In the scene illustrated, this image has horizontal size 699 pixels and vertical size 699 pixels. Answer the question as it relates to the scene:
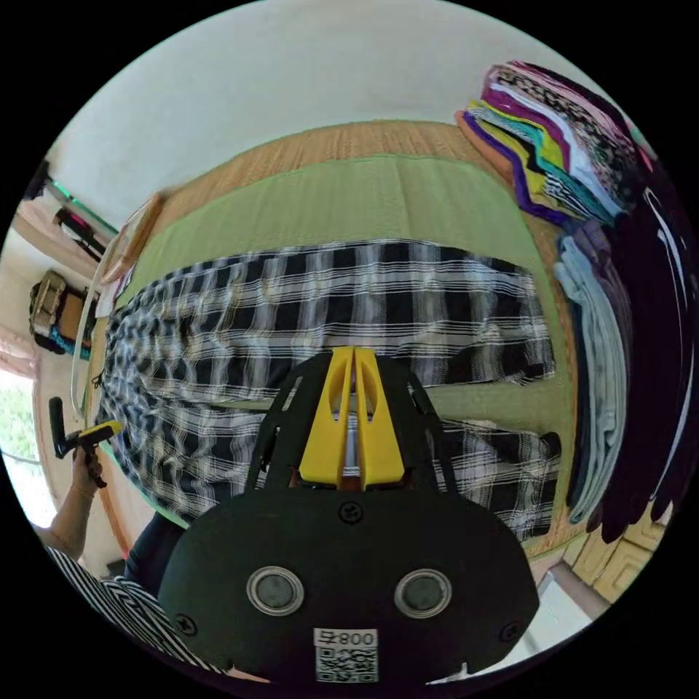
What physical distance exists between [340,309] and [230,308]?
0.517 ft

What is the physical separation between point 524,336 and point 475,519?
20.4cm

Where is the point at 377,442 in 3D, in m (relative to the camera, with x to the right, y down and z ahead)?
(0.009, 0.031, 0.069)

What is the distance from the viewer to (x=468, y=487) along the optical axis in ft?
0.52

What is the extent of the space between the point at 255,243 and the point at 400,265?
0.22 metres

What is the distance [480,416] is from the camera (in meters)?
0.17

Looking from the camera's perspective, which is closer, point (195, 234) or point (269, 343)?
point (269, 343)

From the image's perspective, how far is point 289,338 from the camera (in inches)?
8.73

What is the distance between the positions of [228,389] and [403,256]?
26.2 cm

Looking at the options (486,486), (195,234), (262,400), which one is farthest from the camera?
(195,234)

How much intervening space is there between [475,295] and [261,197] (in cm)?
38.8

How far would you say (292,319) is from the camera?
0.23 metres

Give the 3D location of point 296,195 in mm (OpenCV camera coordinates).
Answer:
(-95, -266, 272)

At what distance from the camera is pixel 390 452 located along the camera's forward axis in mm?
66

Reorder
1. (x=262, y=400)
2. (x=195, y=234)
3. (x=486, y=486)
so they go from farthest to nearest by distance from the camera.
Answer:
1. (x=195, y=234)
2. (x=262, y=400)
3. (x=486, y=486)

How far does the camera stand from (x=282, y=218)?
26.6 centimetres

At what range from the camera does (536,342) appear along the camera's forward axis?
0.16 metres

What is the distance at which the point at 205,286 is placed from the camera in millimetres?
268

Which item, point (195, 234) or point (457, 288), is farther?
point (195, 234)

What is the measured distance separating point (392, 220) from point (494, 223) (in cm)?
14.8

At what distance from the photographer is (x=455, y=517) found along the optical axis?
0.136 feet

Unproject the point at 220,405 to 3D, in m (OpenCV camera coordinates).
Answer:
(-0.168, 0.062, 0.222)

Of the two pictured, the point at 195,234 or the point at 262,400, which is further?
the point at 195,234
